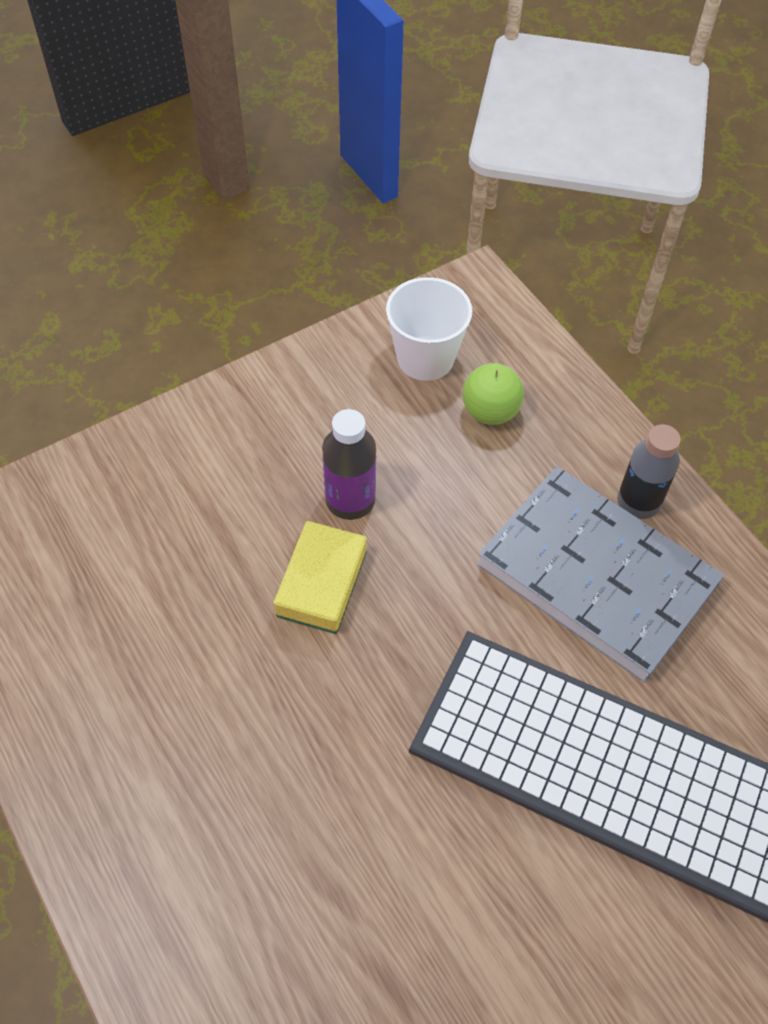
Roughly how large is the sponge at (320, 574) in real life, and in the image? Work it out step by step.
True span ≈ 9.9 cm
Edges: (303, 624), (337, 529)
Apparent span = √((337 − 303)² + (624 − 529)²) = 101 px
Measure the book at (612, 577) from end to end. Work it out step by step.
True span ≈ 19.7 cm
Edges: (517, 510), (684, 629)
Apparent span = √((684 − 517)² + (629 − 510)²) = 205 px
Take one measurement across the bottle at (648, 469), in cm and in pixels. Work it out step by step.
True span ≈ 4.4 cm
Edges: (629, 462), (672, 479)
Apparent span = √((672 − 629)² + (479 − 462)²) = 46 px
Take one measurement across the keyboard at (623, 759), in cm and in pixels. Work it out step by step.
True span ≈ 13.1 cm
Edges: (587, 837), (647, 710)
Apparent span = √((647 − 587)² + (837 − 710)²) = 140 px
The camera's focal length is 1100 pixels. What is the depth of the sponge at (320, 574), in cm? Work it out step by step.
Distance from the camera = focal length × true span / apparent span = 1100 × 9.9 / 101 = 107.8 cm
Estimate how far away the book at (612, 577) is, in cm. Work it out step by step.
Distance from the camera = focal length × true span / apparent span = 1100 × 19.7 / 205 = 105.7 cm
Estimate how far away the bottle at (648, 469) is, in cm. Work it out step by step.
Distance from the camera = focal length × true span / apparent span = 1100 × 4.4 / 46 = 105.2 cm
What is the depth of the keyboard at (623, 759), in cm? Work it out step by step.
Distance from the camera = focal length × true span / apparent span = 1100 × 13.1 / 140 = 102.9 cm
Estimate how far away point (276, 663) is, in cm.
103.2
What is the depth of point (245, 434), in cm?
117.0
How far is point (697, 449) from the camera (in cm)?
229.5
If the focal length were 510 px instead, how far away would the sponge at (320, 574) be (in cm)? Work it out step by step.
Distance from the camera = focal length × true span / apparent span = 510 × 9.9 / 101 = 50.0 cm
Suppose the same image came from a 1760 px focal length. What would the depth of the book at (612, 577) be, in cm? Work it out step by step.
Distance from the camera = focal length × true span / apparent span = 1760 × 19.7 / 205 = 169.1 cm
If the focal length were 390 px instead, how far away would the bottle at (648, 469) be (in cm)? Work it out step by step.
Distance from the camera = focal length × true span / apparent span = 390 × 4.4 / 46 = 37.3 cm
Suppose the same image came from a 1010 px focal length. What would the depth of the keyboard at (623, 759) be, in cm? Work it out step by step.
Distance from the camera = focal length × true span / apparent span = 1010 × 13.1 / 140 = 94.5 cm
